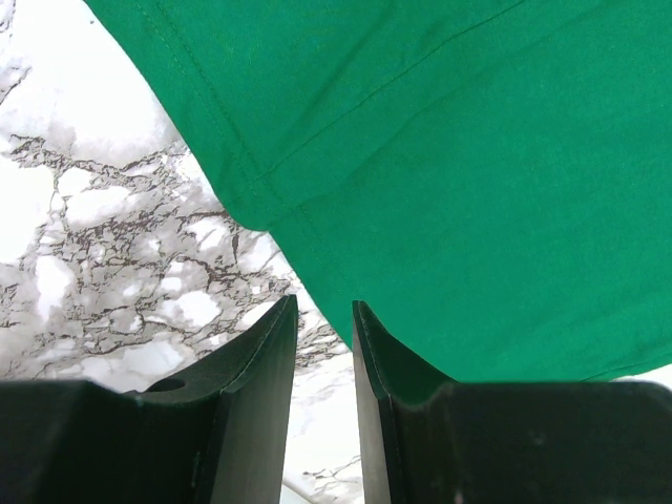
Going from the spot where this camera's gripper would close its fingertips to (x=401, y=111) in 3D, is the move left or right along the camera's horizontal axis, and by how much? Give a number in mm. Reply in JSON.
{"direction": "right", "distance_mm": 32}

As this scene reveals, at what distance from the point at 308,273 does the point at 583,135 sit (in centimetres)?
13.8

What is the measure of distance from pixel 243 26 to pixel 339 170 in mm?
65

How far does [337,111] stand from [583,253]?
13.9cm

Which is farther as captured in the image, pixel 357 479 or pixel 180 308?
pixel 357 479

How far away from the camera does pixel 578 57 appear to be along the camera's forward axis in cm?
16.1

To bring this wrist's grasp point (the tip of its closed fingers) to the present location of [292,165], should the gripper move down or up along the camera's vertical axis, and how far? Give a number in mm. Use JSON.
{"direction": "up", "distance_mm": 57}

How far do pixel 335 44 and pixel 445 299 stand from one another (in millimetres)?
131

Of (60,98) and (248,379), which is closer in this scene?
(248,379)

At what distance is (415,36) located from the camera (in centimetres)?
15.3

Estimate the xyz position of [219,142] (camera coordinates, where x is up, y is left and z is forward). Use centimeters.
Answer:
(4.7, 4.9, 16.8)

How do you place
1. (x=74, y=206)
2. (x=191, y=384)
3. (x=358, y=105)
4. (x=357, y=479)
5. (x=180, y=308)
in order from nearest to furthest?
(x=191, y=384), (x=358, y=105), (x=74, y=206), (x=180, y=308), (x=357, y=479)

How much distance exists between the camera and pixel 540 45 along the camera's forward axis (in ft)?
0.519

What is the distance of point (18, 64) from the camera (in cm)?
16.0

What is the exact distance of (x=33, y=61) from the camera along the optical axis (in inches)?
6.27

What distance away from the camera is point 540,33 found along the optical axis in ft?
0.511

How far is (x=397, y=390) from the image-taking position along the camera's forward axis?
71 millimetres

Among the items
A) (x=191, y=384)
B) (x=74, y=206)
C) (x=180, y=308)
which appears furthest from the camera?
(x=180, y=308)

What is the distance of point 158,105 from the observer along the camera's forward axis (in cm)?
16.8

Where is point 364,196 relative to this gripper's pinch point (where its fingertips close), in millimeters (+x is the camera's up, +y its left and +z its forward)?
(46, -18, 36)

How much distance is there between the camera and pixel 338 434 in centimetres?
26.2

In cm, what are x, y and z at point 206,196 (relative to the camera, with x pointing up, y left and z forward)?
(2.7, 6.0, 18.6)

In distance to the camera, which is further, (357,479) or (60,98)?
(357,479)

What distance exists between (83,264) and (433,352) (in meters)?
0.188

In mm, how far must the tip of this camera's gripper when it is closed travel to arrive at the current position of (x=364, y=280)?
61

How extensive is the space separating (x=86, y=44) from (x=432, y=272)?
0.176 m

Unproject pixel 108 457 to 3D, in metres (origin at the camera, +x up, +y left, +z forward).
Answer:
(-0.018, 0.021, 0.037)
